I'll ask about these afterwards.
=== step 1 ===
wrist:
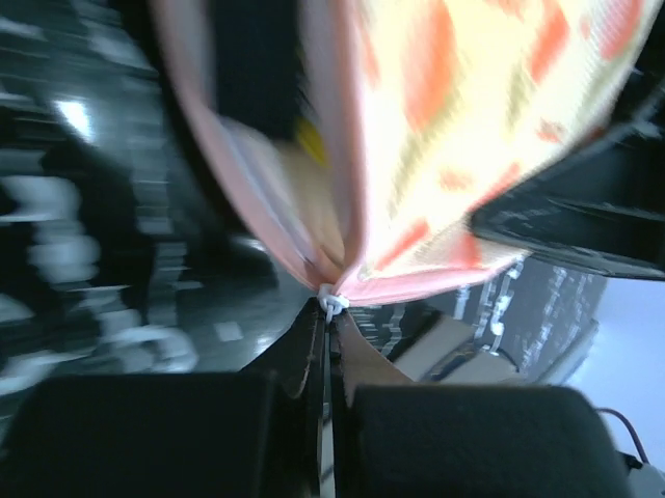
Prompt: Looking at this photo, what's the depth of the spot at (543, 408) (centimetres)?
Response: Approximately 3.2 centimeters.

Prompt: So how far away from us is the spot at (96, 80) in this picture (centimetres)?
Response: Approximately 9.4 centimeters.

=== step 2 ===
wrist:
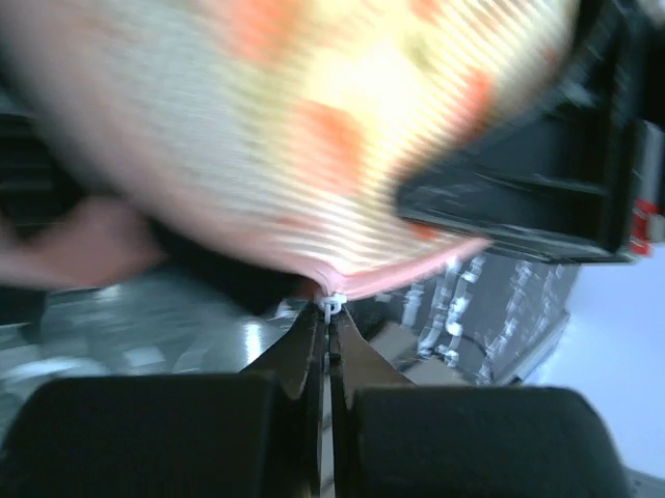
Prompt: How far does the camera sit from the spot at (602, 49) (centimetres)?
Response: Approximately 15.6 centimeters.

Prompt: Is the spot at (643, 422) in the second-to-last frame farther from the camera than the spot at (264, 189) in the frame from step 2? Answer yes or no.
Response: Yes.

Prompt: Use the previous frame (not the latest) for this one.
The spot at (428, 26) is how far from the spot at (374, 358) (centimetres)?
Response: Approximately 8.6 centimeters.

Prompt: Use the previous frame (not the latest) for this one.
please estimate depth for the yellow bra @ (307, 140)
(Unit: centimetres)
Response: Approximately 10.8 centimeters.

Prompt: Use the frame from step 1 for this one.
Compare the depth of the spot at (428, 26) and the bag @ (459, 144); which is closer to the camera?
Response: The spot at (428, 26).

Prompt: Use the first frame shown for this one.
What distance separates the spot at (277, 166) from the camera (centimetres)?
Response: Approximately 10.9 centimeters.

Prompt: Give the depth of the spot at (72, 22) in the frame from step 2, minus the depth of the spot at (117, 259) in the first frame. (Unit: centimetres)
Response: -2.9 centimeters.

